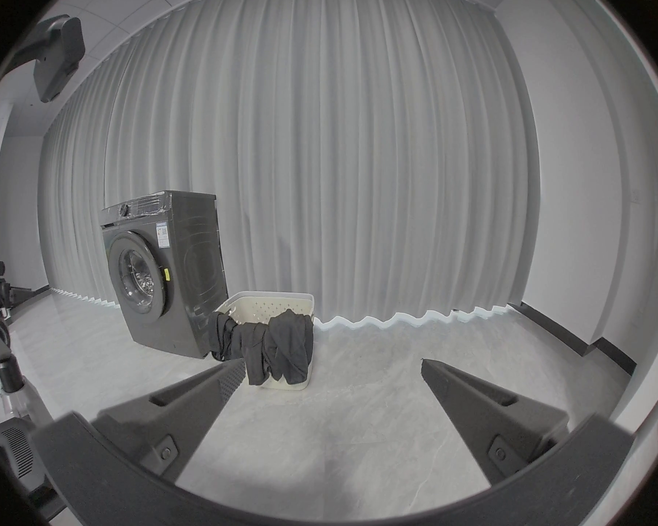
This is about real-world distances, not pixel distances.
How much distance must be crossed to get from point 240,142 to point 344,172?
65.9 cm

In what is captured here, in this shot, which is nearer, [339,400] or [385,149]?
[339,400]

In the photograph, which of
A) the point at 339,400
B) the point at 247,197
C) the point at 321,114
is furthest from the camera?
the point at 247,197

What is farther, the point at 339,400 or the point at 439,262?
the point at 439,262

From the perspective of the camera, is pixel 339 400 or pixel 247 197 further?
pixel 247 197

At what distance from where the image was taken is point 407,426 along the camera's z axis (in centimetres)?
51.6

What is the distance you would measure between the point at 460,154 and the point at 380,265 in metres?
0.85

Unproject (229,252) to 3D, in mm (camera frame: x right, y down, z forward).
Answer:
(-620, -67, 1103)

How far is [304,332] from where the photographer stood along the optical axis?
1.911 feet

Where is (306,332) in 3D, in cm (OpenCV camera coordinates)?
(-7.4, 22.5, 58.9)

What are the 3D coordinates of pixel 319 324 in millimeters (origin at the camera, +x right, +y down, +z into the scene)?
(-65, 405, 1225)

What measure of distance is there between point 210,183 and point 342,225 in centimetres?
87.7

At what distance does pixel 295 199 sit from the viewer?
101.0 centimetres

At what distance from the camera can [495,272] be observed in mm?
1104

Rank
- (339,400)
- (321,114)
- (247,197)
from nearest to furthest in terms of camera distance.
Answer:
(339,400) < (321,114) < (247,197)

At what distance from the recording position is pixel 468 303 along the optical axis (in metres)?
1.18

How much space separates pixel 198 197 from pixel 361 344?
3.896 feet

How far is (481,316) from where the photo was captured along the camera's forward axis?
3.866ft

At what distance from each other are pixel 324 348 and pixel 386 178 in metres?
1.00

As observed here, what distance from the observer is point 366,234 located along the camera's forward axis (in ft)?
3.46

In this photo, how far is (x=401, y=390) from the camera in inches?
26.87

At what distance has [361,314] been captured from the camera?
1196mm

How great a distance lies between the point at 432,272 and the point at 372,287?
39.5 cm
